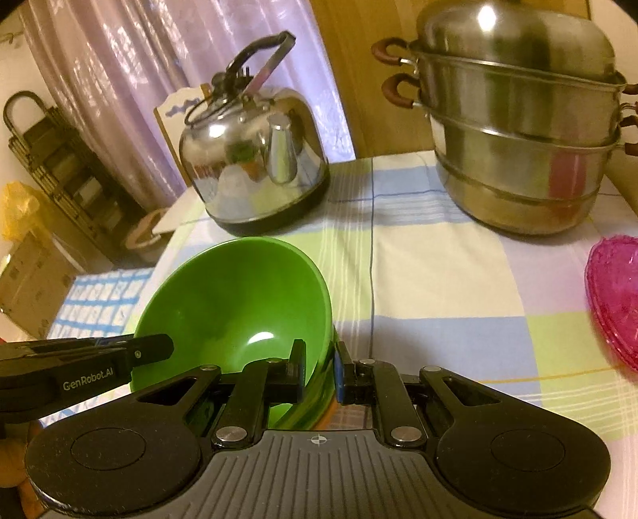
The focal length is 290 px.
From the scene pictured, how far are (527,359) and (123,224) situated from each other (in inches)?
92.96

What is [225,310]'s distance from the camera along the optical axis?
21.0cm

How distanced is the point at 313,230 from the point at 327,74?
106.2 centimetres

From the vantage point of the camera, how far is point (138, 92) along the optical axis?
1.187 metres

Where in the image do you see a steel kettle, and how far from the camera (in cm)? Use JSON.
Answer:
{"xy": [255, 160], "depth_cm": 37.3}

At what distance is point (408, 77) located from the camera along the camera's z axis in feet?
1.201

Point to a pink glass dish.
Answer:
(616,304)

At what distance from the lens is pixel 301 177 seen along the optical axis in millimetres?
416

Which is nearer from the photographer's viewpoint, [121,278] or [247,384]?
[247,384]

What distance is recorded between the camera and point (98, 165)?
1.600m

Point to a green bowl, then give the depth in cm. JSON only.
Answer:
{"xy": [235, 304], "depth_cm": 21.0}

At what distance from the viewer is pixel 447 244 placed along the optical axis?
0.349m

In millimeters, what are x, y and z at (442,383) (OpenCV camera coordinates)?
(37, 32, 78)

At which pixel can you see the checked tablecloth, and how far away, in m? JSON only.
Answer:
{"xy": [439, 280], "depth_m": 0.321}

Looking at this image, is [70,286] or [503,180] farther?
[70,286]

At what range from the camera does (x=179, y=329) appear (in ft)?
0.630

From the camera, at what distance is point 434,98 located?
0.280 metres

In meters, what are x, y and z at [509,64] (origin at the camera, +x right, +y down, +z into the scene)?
(0.174, -0.190, 0.177)

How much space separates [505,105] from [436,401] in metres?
0.281

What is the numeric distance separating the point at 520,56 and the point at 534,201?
0.160 m

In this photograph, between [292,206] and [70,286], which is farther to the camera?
[70,286]

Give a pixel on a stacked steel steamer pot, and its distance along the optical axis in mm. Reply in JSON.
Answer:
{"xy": [522, 128], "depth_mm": 213}
